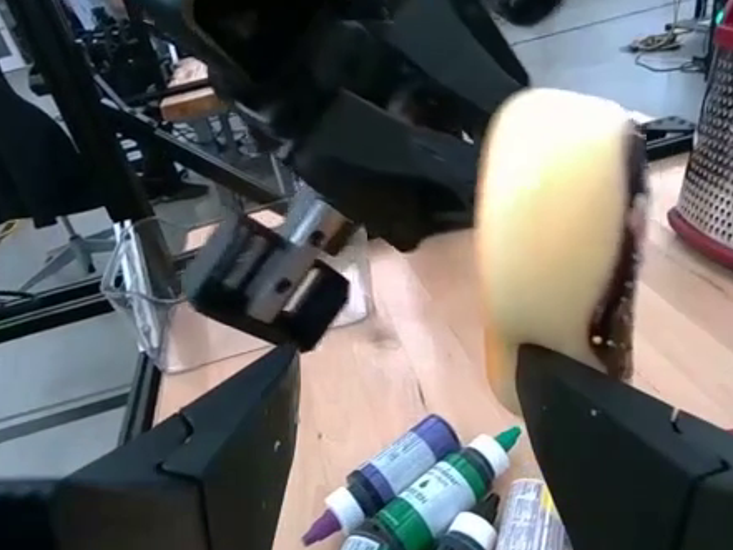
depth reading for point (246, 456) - 72 mm
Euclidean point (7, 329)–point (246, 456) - 704 mm
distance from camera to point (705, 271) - 501 mm
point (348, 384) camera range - 468 mm
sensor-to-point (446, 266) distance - 596 mm
